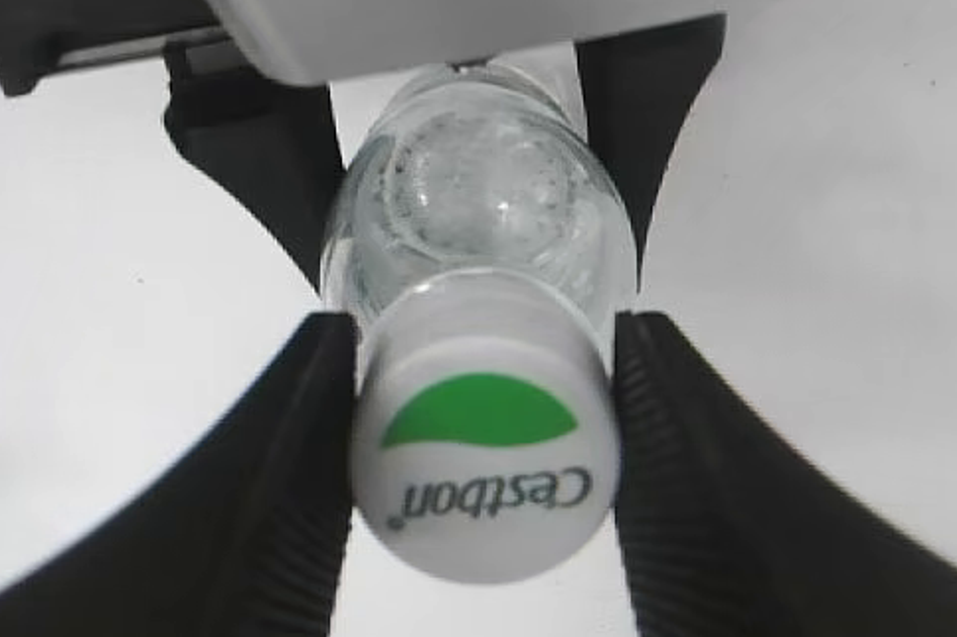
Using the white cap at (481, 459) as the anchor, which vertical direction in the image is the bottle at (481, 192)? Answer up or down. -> up
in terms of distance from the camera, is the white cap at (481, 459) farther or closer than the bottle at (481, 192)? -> closer
